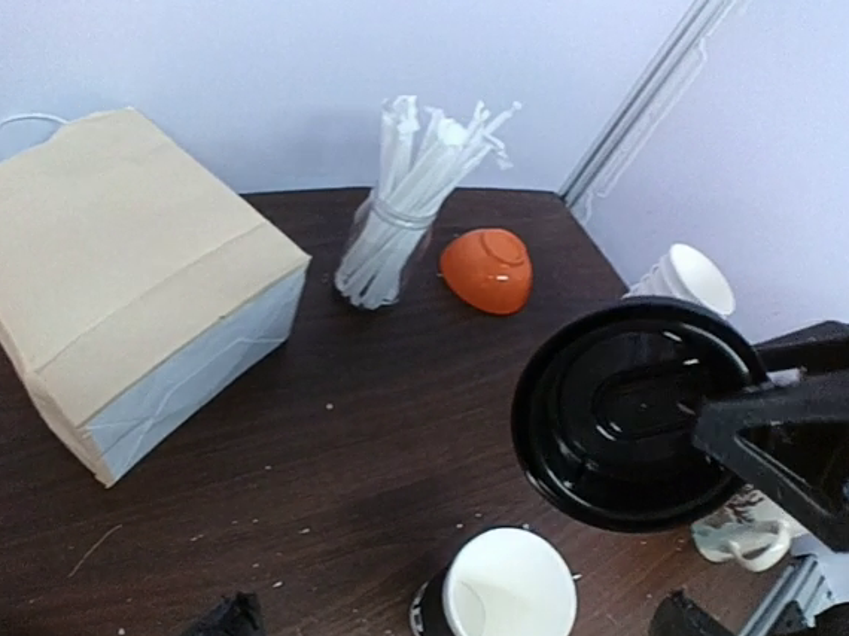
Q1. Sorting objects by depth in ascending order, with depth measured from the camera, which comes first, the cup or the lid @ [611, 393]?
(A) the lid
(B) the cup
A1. (A)

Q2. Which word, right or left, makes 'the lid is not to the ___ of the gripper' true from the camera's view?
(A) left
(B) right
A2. (A)

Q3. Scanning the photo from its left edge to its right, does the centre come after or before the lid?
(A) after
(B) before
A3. (B)

